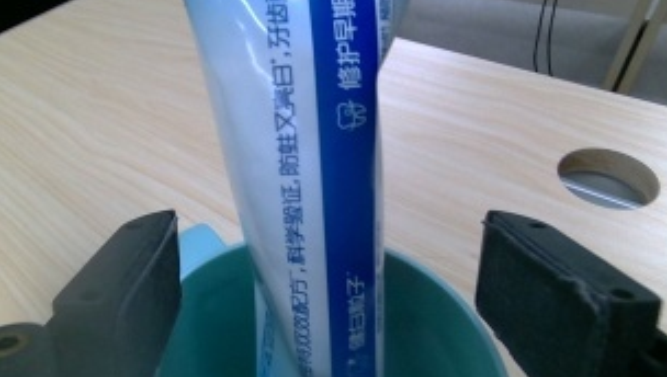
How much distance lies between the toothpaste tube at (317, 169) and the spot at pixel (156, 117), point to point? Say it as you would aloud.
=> Three hundred three millimetres.
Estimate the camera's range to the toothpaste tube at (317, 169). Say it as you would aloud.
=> Eighty-one millimetres.
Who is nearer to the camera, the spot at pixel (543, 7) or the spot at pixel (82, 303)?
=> The spot at pixel (82, 303).
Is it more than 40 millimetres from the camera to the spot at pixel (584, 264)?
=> Yes.
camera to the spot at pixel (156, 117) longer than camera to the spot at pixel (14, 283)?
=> Yes.
